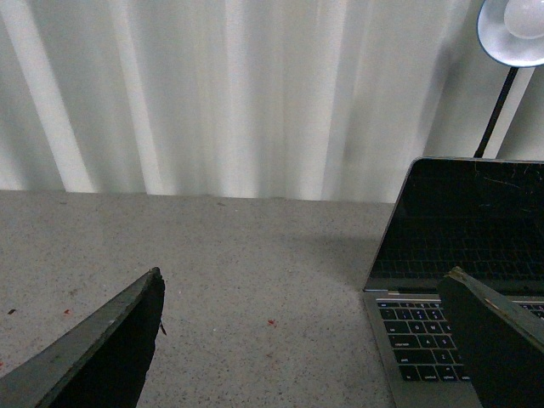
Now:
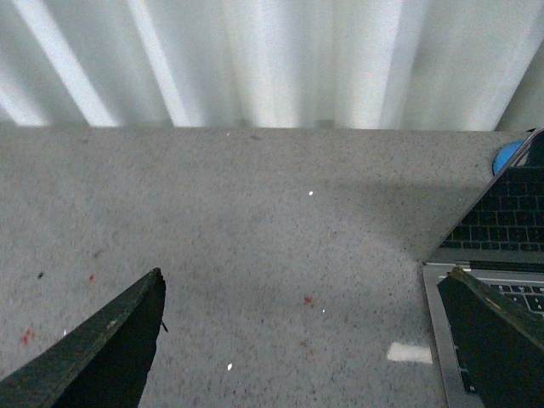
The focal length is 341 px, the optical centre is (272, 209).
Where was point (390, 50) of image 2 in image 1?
[327, 139]
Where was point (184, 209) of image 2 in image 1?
[158, 256]
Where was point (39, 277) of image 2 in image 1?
[10, 313]
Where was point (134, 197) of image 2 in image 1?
[111, 247]
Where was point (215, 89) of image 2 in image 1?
[188, 163]
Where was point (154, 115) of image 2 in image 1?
[130, 184]
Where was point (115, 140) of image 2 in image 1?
[91, 203]
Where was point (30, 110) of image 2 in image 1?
[10, 175]
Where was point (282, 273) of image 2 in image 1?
[248, 303]
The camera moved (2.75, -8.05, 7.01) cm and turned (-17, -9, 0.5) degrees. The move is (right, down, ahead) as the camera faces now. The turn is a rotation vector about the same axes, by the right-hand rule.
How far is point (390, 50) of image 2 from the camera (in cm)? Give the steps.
In image 1: (327, 139)
Lens distortion: small
With the camera's turn undone = (327, 139) rotated by (17, 9, -0.5) degrees = (393, 16)
Shift in y = 16 - 50 = -34 px
Pixels from centre = 16 - 209 = -193 px
Depth = (focal length * move down - pixels from centre * move ahead) / shift = (341 * (-8.05) - (-193) * 7.01) / (-34) = (-2745.05 - (-1352.93)) / (-34) = -1392.12 / (-34) = 40.9 cm
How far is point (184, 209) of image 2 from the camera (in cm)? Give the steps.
In image 1: (158, 256)
Lens distortion: small
With the camera's turn undone = (158, 256) rotated by (17, 9, -0.5) degrees = (215, 155)
Shift in y = 155 - 209 = -54 px
Pixels from centre = 155 - 209 = -54 px
Depth = (focal length * move down - pixels from centre * move ahead) / shift = (341 * (-8.05) - (-54) * 7.01) / (-54) = (-2745.05 - (-378.54)) / (-54) = -2366.51 / (-54) = 43.8 cm
